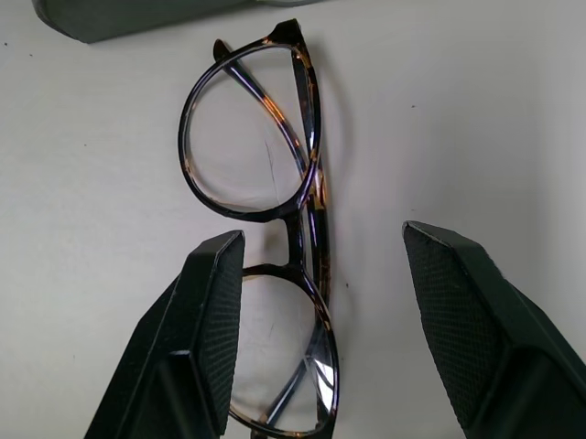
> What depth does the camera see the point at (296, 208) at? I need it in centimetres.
12.5 cm.
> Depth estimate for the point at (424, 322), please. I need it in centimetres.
9.0 cm.
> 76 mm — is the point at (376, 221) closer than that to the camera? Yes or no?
No.
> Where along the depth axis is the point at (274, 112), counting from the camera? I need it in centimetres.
12.5 cm.
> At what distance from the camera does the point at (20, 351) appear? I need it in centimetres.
12.0 cm.
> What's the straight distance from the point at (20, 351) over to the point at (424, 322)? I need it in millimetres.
129 mm.
